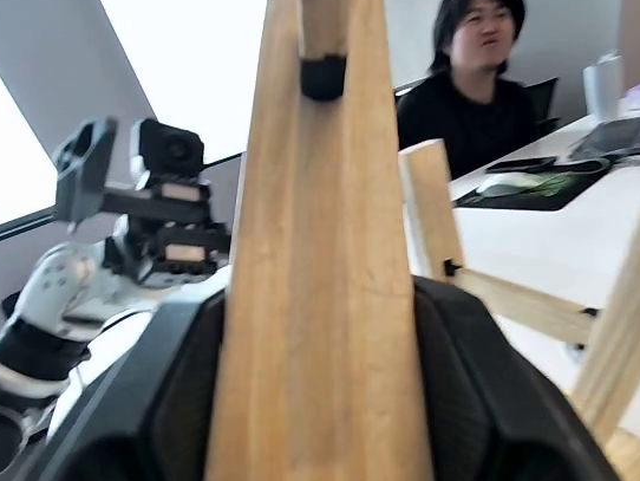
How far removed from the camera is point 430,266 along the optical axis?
0.280m

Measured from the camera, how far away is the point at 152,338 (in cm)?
6.3

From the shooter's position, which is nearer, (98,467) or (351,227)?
(98,467)

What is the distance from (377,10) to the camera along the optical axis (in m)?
0.114

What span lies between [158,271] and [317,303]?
0.791 ft

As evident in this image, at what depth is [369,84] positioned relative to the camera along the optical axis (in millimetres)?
104

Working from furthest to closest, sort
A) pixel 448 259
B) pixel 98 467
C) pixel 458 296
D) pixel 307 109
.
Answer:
pixel 448 259
pixel 307 109
pixel 458 296
pixel 98 467

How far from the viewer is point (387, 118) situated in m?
0.101

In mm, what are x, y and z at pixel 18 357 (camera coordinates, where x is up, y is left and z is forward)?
(-99, 257, 290)

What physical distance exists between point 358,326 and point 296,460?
0.028 m

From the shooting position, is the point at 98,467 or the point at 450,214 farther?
the point at 450,214

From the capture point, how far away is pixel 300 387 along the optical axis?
7.0 centimetres

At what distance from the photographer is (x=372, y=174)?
0.093m

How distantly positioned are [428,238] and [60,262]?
11.71 inches

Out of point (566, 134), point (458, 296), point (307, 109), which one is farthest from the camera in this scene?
point (566, 134)

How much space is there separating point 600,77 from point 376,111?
1.287 metres

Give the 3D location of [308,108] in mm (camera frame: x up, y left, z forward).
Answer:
(35, 3, 100)

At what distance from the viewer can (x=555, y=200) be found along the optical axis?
699 mm

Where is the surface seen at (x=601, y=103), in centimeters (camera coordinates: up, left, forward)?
(38.2, -79.0, 106.6)

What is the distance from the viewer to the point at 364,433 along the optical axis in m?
0.066

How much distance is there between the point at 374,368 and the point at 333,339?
10mm

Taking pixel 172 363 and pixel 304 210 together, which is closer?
pixel 172 363

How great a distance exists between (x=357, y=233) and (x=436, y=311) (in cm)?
2.6
